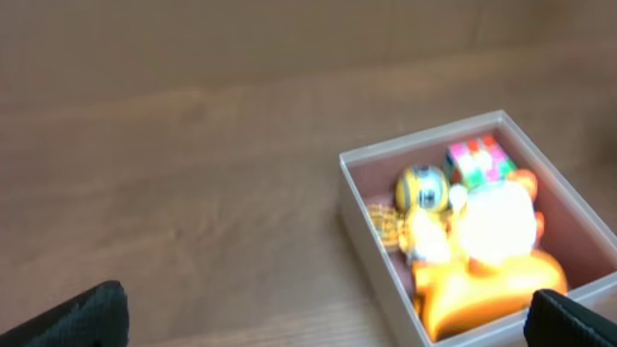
teleop check: sideways distance from claw to the yellow ball at (422, 187)? Use a full sentence. Answer: For the fingers to line up with the yellow ball at (422, 187), the hand should shift 95 millimeters right.
how far ahead along the gripper direction is the yellow ball at (422, 187)
Use a full sentence. Answer: The approach-axis offset between the TCP and the yellow ball at (422, 187) is 299 millimeters.
